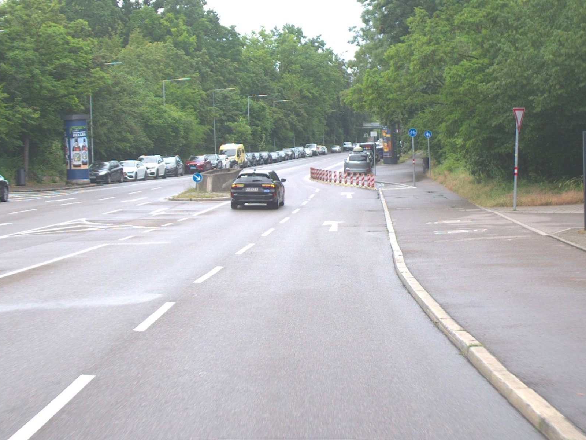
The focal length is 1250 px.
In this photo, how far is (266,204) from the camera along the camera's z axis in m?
44.9

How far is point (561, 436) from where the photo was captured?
771 centimetres

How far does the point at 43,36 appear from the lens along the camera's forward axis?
248 feet

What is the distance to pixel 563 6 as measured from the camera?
44.6 meters

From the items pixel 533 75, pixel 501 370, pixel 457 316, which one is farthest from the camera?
pixel 533 75

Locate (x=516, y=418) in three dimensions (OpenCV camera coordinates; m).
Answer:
(1.53, 1.34, 8.57)

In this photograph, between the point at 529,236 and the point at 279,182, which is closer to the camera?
the point at 529,236

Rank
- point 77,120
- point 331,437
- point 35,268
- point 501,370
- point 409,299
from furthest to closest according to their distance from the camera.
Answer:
point 77,120 > point 35,268 > point 409,299 > point 501,370 > point 331,437

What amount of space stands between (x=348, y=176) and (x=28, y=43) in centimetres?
1990

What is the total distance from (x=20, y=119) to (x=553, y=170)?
34.0 metres

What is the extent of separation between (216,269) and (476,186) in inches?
1297

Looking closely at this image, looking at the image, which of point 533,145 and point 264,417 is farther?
point 533,145

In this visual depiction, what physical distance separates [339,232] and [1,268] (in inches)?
489

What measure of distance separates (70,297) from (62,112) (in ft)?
196

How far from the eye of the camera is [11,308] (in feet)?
50.2

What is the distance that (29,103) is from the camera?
71.5m

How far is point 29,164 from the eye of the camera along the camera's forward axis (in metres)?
74.1

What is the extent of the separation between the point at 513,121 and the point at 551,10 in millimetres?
4231

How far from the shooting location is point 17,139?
237 feet

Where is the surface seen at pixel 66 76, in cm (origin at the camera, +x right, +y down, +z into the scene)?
(-1362, -855, 7535)

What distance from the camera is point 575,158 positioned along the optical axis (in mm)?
50171

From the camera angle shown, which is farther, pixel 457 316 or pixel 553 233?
pixel 553 233

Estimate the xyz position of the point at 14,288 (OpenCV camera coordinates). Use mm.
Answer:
(-3939, 955, 17680)
